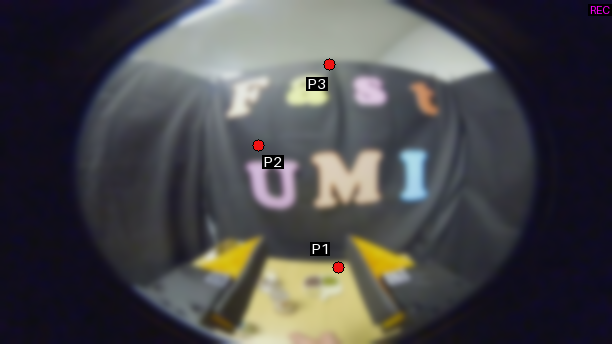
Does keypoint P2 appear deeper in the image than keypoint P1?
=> yes
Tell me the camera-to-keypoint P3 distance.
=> about 28.5 in
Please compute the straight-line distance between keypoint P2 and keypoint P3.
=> about 29.4 in
